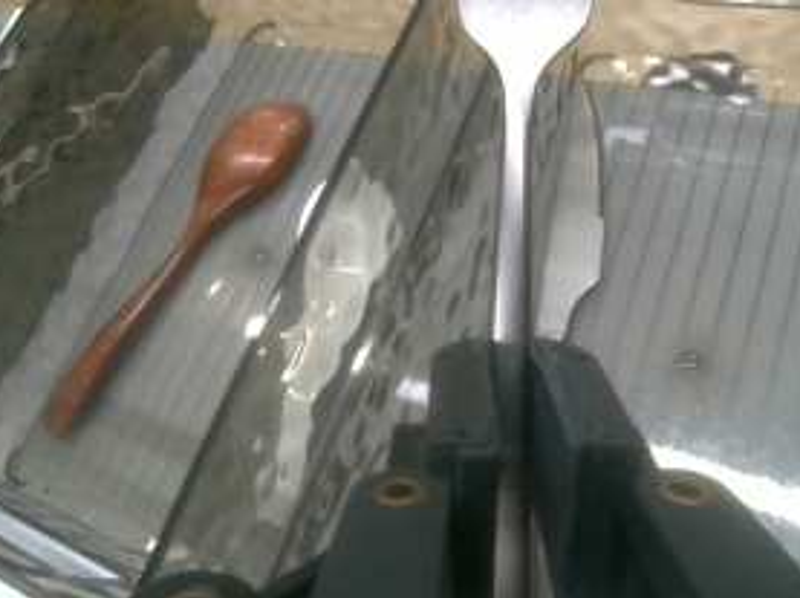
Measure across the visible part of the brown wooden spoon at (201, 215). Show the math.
Physical span ≈ 16.5 cm
Edges: (52, 392), (294, 105)
Span in pixels = √((294 − 52)² + (392 − 105)²) = 375 px
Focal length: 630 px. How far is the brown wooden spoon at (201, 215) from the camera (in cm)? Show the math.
Distance from the camera = focal length × physical span ÷ span in pixels = 630 × 16.5 ÷ 375 = 27.7 cm
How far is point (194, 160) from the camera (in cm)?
30.7
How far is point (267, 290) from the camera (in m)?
0.268
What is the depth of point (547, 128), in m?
0.258
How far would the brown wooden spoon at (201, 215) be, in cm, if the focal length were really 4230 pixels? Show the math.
Distance from the camera = focal length × physical span ÷ span in pixels = 4230 × 16.5 ÷ 375 = 186.1 cm
